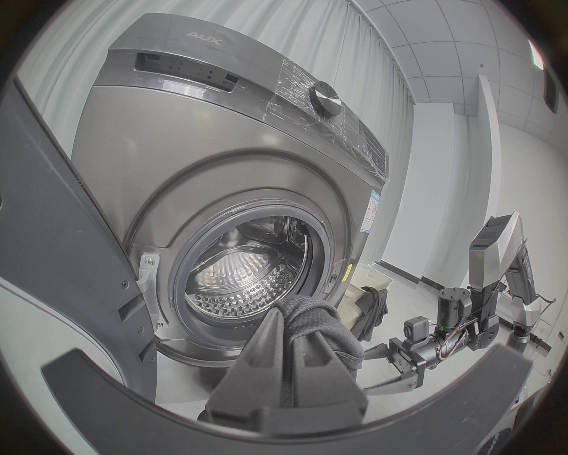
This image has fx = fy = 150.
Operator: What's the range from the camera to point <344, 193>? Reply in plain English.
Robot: Point <344, 193> is at a depth of 29.8 cm.
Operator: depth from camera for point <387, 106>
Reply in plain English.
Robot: Point <387, 106> appears at a camera distance of 121.8 cm.
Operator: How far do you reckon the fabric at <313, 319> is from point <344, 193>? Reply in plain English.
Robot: The estimated distance from point <344, 193> to the fabric at <313, 319> is 27.6 cm.
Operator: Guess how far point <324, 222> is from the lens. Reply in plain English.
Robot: Point <324, 222> has a depth from the camera of 30.6 cm.
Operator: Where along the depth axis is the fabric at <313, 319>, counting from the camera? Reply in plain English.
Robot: From the lens, the fabric at <313, 319> is about 7.3 cm away.
